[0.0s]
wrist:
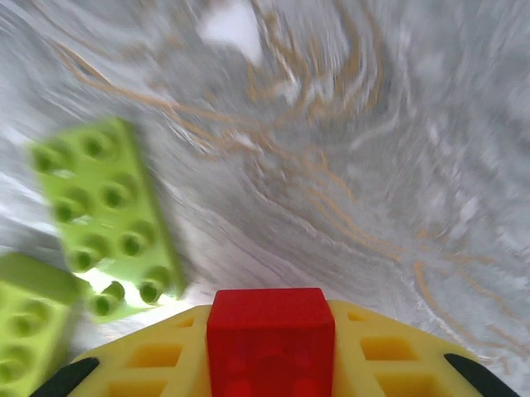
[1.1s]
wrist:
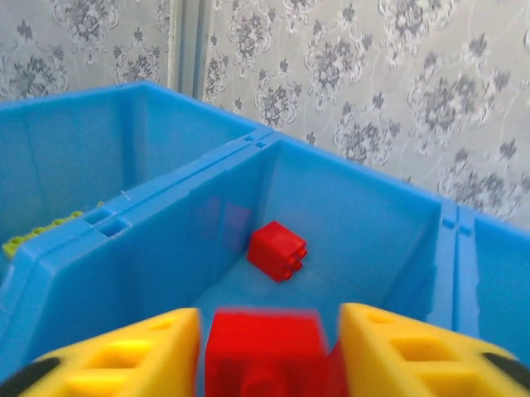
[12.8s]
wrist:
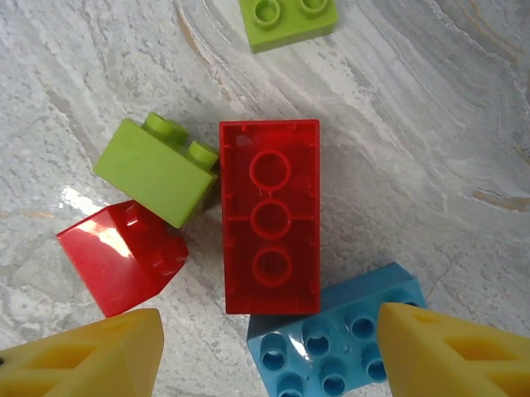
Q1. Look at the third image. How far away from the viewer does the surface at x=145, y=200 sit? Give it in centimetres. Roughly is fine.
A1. around 10 cm

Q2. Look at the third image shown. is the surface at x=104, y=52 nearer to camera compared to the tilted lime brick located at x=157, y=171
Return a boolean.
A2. false

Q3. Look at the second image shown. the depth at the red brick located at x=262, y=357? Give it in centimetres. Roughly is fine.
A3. around 8 cm

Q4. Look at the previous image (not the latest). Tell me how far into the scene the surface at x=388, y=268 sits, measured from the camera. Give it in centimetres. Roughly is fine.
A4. around 26 cm

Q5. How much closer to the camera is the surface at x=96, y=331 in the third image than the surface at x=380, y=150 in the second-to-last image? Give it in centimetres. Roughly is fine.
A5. 25 cm

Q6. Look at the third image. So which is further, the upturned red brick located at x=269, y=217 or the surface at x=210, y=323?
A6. the surface at x=210, y=323

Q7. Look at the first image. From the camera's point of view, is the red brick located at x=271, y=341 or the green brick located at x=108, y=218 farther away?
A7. the green brick

